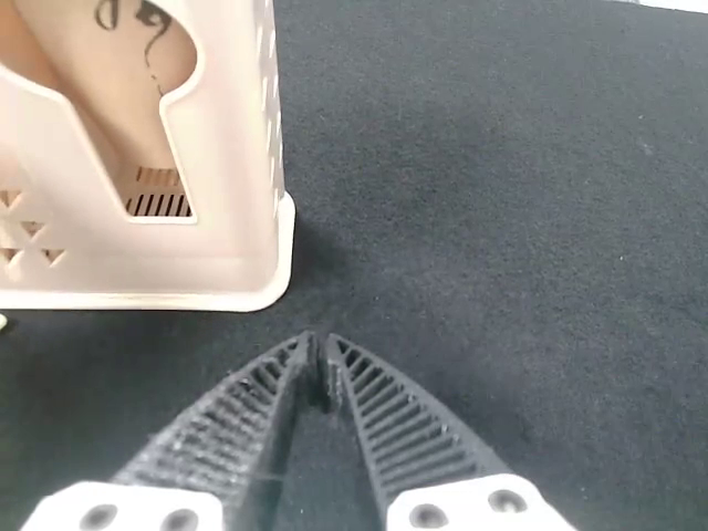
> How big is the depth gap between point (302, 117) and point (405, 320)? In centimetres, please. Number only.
6.9
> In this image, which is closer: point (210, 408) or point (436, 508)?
point (436, 508)
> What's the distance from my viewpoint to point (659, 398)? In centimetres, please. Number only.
19.5
